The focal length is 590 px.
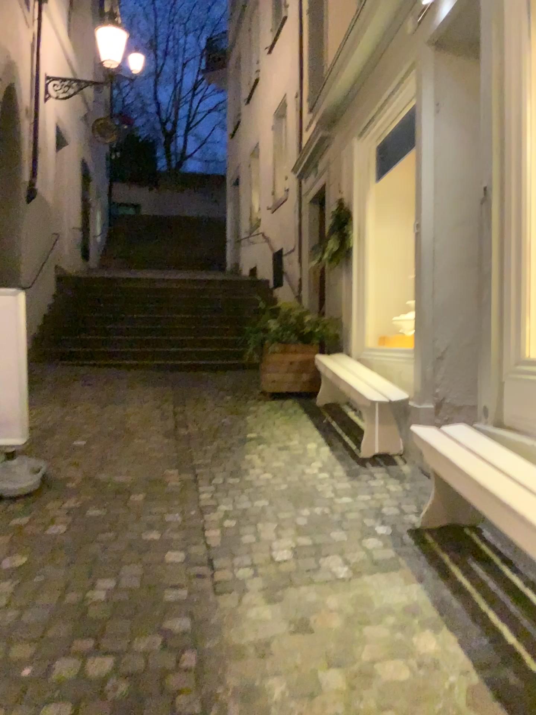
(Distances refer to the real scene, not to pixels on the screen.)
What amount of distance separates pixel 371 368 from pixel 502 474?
104 inches

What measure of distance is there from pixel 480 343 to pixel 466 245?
95 centimetres

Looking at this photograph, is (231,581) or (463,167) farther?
(463,167)

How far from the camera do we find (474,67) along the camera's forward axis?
3.66 meters

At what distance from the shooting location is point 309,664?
191cm

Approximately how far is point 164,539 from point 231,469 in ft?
3.40

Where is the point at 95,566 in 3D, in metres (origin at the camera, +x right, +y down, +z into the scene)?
(-0.73, 0.93, 2.53)

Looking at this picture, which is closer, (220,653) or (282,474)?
(220,653)

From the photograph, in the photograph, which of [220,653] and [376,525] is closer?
[220,653]

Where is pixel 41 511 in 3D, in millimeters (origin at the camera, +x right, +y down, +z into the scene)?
(-1159, 831, 3055)

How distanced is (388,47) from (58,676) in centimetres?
436

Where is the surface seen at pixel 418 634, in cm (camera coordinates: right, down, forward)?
(52, 98, 204)

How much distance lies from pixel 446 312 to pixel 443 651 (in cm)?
226

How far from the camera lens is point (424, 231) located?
3.84 metres

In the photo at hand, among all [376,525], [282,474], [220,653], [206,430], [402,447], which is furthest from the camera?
[206,430]

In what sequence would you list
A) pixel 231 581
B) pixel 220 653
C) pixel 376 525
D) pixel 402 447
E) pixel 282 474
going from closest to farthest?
pixel 220 653 → pixel 231 581 → pixel 376 525 → pixel 282 474 → pixel 402 447

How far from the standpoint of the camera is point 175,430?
15.4 ft

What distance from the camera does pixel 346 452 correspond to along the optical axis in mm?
4098

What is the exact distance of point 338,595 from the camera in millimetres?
2305

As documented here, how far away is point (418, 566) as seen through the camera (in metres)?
2.49

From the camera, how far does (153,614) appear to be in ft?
7.22

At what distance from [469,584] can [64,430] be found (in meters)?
3.21

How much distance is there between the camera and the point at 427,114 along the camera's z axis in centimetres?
368
